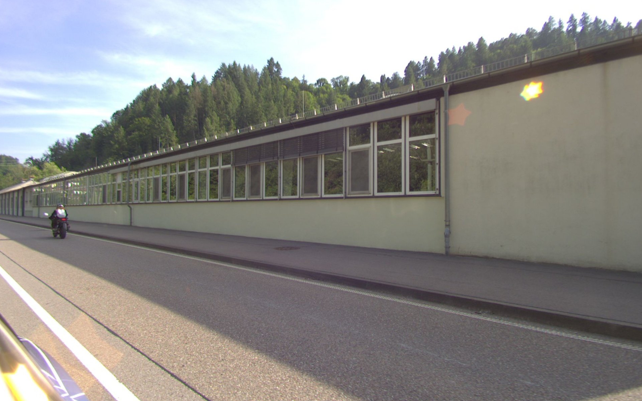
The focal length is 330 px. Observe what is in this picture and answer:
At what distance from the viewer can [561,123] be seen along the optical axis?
22.5ft

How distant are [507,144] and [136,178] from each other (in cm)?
2136

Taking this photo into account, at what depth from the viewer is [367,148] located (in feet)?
32.4

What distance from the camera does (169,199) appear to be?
18053 millimetres

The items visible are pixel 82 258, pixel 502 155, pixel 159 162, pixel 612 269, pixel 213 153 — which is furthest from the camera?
pixel 159 162

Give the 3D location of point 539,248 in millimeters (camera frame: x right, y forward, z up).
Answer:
(4536, 7038, -971)

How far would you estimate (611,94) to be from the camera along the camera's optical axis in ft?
20.9

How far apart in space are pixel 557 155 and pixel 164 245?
1125 centimetres

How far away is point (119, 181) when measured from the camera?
23.0 metres

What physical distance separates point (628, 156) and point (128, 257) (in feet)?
38.8

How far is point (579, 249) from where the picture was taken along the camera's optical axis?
6632 millimetres

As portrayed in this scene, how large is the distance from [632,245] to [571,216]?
3.27 ft

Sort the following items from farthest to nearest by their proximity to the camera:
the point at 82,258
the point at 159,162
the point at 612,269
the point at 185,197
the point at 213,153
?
the point at 159,162
the point at 185,197
the point at 213,153
the point at 82,258
the point at 612,269

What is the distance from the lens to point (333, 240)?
10689 mm

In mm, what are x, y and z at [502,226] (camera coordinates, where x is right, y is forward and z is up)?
(4031, 7514, -560)

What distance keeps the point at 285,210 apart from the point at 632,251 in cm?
915

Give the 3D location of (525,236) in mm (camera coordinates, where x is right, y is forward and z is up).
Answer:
(4360, 7226, -743)

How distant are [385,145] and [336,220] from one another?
2.72 m

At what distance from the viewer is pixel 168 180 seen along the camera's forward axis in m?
18.1

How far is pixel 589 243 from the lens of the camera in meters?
6.55

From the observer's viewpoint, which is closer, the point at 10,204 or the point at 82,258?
the point at 82,258

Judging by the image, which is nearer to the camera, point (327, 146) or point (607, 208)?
point (607, 208)

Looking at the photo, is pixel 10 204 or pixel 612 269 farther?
pixel 10 204
